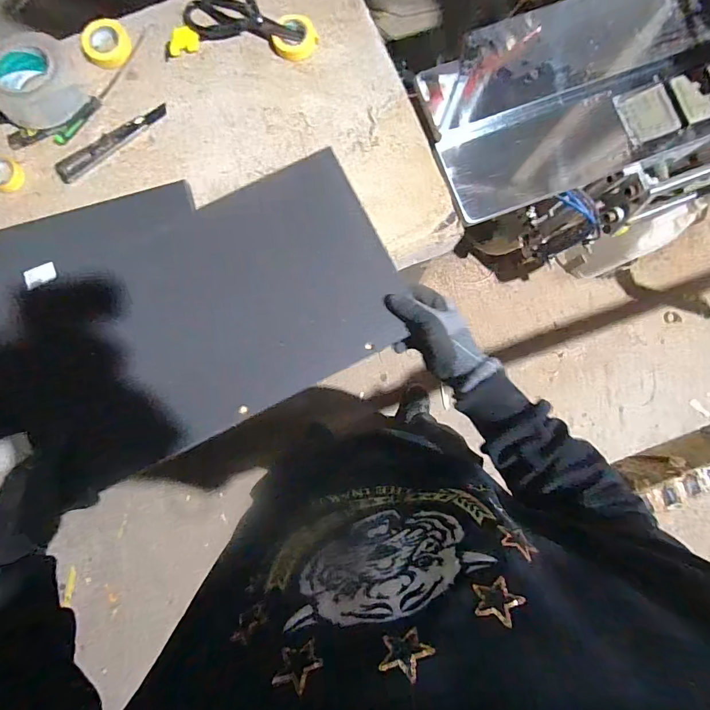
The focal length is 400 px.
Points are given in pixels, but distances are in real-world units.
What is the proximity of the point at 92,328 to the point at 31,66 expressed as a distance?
39.8cm

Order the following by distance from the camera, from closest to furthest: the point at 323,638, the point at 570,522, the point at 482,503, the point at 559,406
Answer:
the point at 323,638, the point at 482,503, the point at 570,522, the point at 559,406

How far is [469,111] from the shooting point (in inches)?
37.41

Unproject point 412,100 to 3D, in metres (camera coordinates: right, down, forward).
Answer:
(0.086, -0.385, 0.602)

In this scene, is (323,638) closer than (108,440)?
Yes

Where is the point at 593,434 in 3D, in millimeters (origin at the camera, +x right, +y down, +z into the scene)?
(973, 324, 1625)

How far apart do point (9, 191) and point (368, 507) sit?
2.275 ft

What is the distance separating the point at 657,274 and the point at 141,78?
193.4 cm

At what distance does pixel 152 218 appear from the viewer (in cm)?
54.7

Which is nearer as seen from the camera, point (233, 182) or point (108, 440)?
point (108, 440)

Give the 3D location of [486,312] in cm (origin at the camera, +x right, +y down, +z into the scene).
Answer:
(53.4, -17.3, 161.8)

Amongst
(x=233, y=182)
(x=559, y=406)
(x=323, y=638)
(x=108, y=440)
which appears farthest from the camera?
(x=559, y=406)

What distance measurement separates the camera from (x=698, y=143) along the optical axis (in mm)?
686

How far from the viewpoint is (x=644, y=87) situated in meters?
0.62

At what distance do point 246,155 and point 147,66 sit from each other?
206 mm

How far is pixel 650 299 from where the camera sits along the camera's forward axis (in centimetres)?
173.3

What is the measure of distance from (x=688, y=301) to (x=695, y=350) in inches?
8.37

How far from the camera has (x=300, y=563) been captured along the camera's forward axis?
0.30m

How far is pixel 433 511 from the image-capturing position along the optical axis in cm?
31.4

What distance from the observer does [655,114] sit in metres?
0.62

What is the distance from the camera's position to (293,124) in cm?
60.1

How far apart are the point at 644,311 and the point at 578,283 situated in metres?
0.31

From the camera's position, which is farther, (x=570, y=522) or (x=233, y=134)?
(x=233, y=134)
